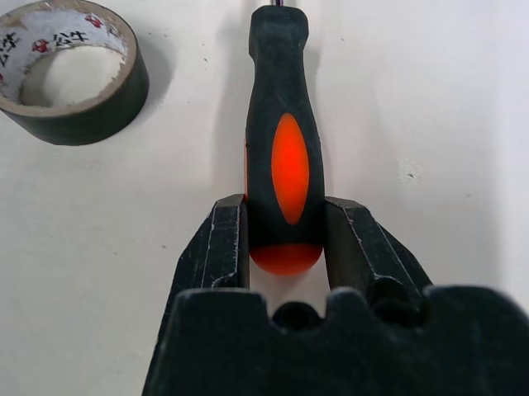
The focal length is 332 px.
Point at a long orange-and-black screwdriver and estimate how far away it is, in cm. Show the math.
Pixel: (280, 148)
Edges: (246, 140), (319, 140)
Size in pixels = 319 - 246 = 73 px
Real size ≈ 2.3 cm
Distance from the camera = focal length · real size / size in pixels = 332 · 2.3 / 73 = 10.5 cm
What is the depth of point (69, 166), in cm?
11.5
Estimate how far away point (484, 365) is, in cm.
4.8
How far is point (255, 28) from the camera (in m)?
0.120
